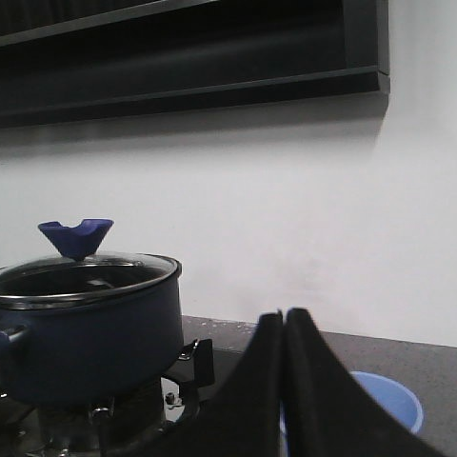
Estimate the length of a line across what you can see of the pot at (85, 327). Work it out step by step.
Actual span ~ 14.5 cm
Opposite edges: (77, 227), (81, 403)
Span in the image = sqrt((81 - 77)**2 + (403 - 227)**2) = 176 px
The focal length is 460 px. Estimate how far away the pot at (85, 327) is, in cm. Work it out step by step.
Distance from the camera = focal length * actual span / span in the image = 460 * 14.5 / 176 = 37.9 cm
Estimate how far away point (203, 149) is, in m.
0.659
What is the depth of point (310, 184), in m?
0.601
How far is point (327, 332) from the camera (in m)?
0.622
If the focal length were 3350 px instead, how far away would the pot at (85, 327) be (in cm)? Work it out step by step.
Distance from the camera = focal length * actual span / span in the image = 3350 * 14.5 / 176 = 276.0 cm
